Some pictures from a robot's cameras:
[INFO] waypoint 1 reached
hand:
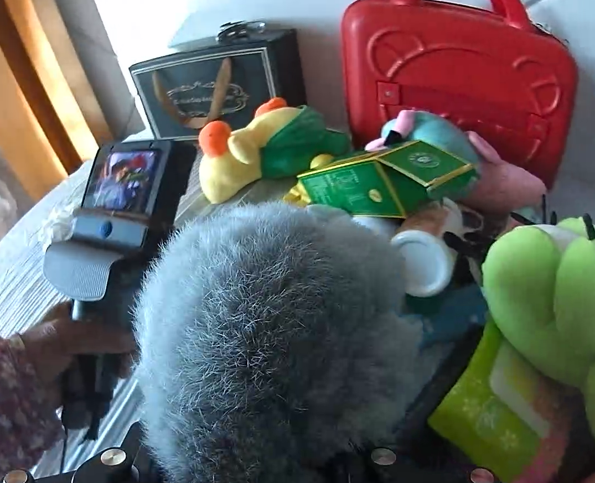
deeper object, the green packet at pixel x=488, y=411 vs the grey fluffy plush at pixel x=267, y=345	The green packet
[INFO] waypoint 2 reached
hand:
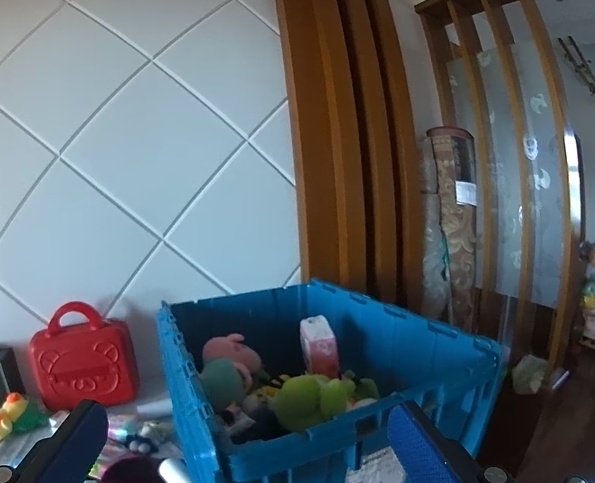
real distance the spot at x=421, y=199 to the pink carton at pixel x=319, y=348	89.8 cm
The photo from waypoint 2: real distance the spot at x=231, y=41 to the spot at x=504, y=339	175.9 cm
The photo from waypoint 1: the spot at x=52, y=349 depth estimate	16.2 cm
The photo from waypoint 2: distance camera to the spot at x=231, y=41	102.7 cm
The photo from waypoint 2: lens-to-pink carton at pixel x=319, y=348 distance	57.2 cm
